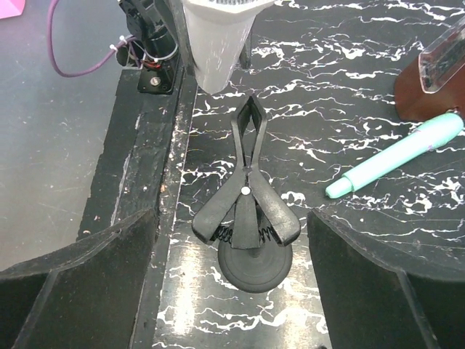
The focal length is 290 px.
With respect to the fingers, the brown metronome block is located on the right.
Measured at the fingertips, my distance to the stand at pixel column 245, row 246 is 23 mm.
For the fingertips to be even with the brown metronome block, the arm must advance 298 mm.
